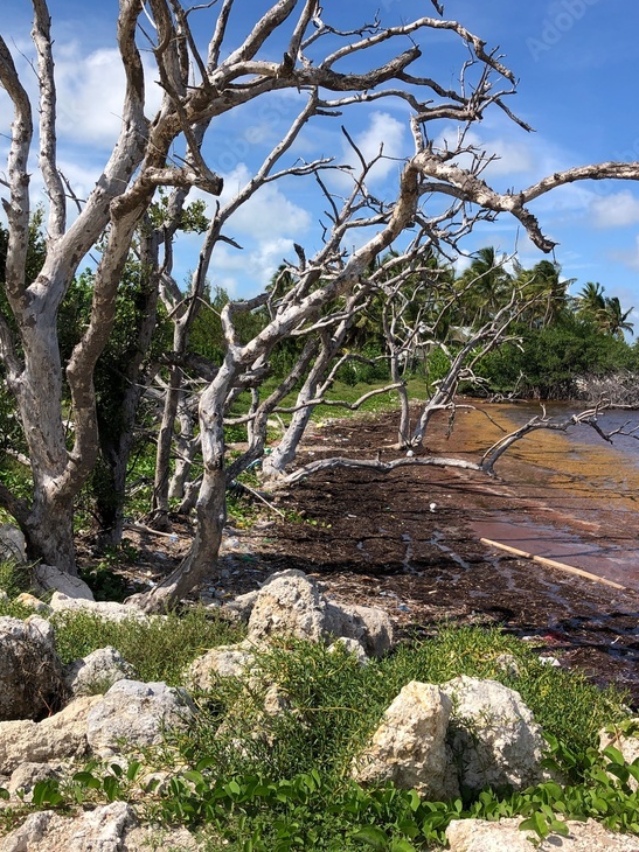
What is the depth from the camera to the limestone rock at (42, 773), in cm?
343.0
